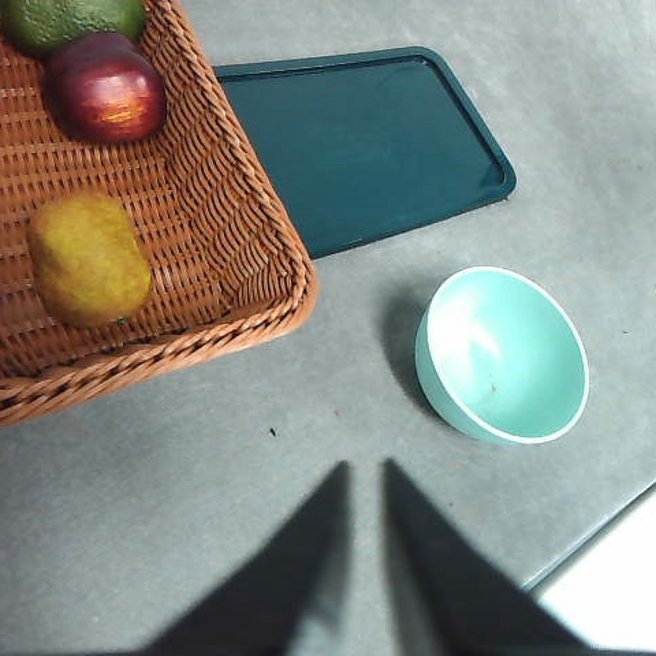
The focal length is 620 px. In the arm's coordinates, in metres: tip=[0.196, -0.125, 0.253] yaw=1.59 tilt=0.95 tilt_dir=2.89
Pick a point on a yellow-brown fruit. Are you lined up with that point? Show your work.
Yellow-brown fruit: at (86, 257)
Where the gripper would land if lowered straight down: (206, 615)
Error right in the image: about -0.088 m
Error up in the image: about 0.151 m
Image right, in the arm's axes = (cos(yaw), sin(yaw)) = (cos(1.59), sin(1.59)) = (-0.019, 1.000)
Image up, in the arm's axes = (-sin(yaw), cos(yaw)) = (-1.000, -0.019)
Move = error right * image right + error up * image up = -0.088 * (-0.019, 1.000) + 0.151 * (-1.000, -0.019) = (-0.149, -0.091) m
Goal = tip + move = (0.196, -0.125) + (-0.149, -0.091) = (0.047, -0.216) m
Distance to move = sqrt((-0.149)^2 + (-0.091)^2) = 0.175 m
Lined up (within 0.02 m)? 0.175 >= 0.02, so no
